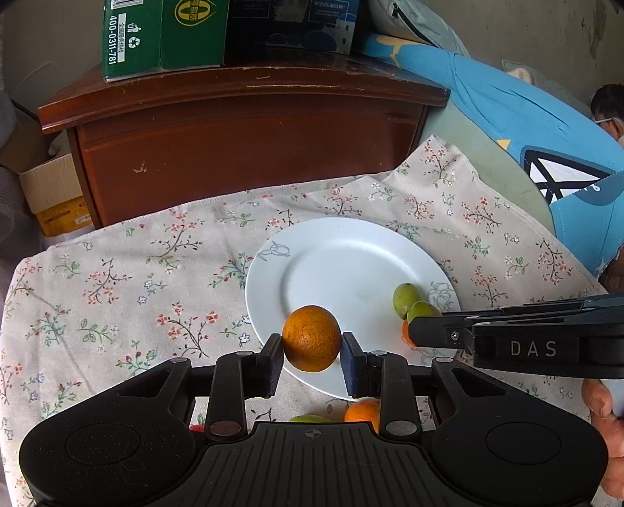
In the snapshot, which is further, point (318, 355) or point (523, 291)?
point (523, 291)

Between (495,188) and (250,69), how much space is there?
317 mm

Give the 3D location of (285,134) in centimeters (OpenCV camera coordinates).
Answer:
(-3.1, -13.5, 32.1)

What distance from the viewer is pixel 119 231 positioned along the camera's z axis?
28.5 centimetres

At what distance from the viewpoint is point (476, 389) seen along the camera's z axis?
0.245 feet

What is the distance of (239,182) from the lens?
13.47 inches

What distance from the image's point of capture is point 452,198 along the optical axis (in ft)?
1.26

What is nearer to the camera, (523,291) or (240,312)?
(240,312)

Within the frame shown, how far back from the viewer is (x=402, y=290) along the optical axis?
0.26 metres

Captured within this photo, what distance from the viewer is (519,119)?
269 mm

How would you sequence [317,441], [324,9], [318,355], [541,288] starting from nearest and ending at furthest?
[317,441] < [318,355] < [541,288] < [324,9]

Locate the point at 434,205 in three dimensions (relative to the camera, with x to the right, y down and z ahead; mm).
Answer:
(178, -71, 410)

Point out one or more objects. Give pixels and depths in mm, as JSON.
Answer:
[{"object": "floral cloth", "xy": [132, 280], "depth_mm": 252}, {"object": "white plate", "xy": [314, 247], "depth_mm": 307}, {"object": "blue cushion", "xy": [535, 122], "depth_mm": 250}, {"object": "green carton", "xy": [160, 30], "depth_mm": 177}, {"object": "wooden cabinet", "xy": [240, 143], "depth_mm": 305}]

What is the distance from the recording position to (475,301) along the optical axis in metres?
0.29

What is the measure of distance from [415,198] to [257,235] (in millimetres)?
243

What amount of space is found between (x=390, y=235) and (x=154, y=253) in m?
0.26

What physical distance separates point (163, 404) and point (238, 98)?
11.04 inches

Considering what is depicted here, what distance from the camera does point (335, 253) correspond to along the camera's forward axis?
30.8 cm
